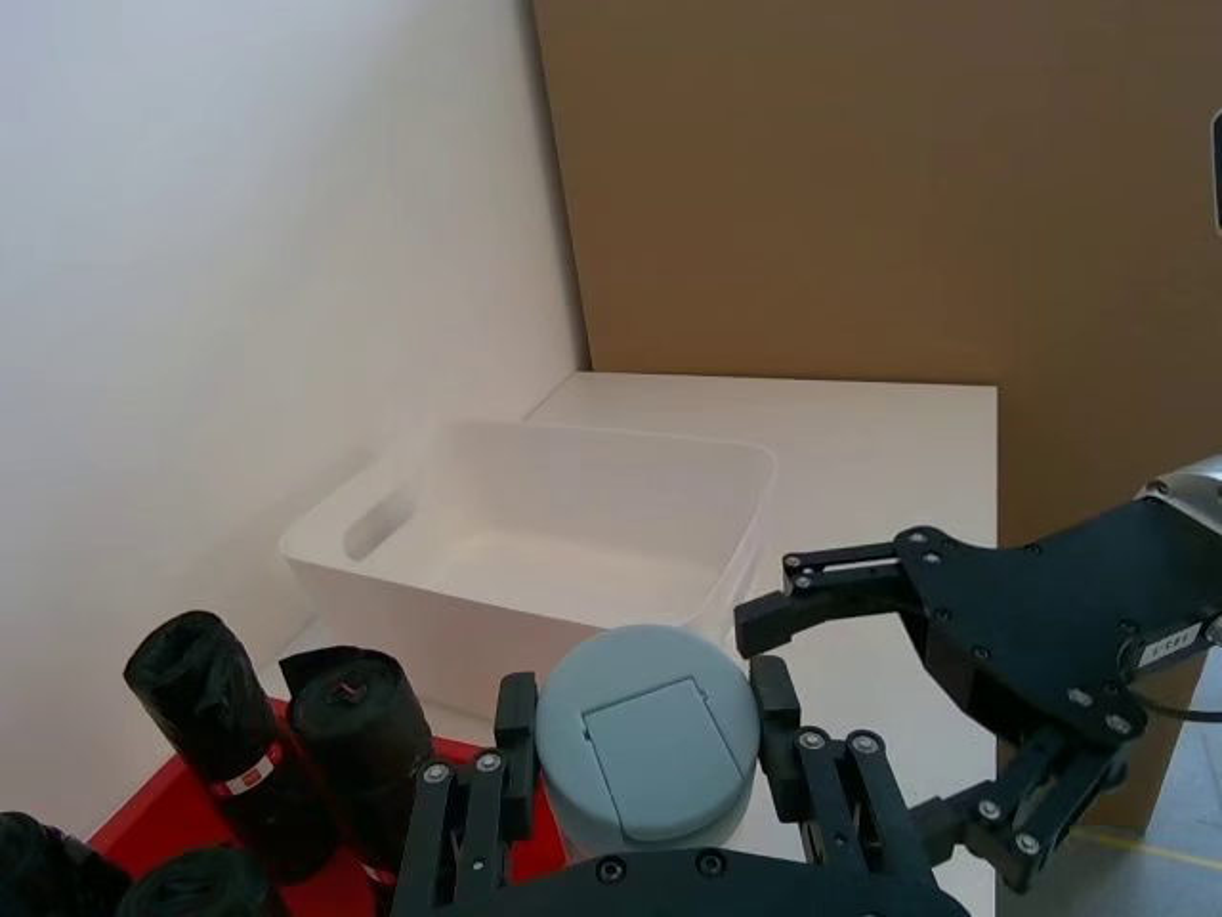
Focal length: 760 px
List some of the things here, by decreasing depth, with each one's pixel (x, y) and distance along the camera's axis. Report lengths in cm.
1. brown cardboard panel: [1150, 763]; 95.1 cm
2. brown cardboard panel: [1018, 197]; 68.9 cm
3. white plastic bin: [485, 556]; 63.1 cm
4. red plastic bin: [172, 814]; 38.8 cm
5. black trash bag roll: [195, 679]; 32.5 cm
6. black trash bag roll: [356, 713]; 28.8 cm

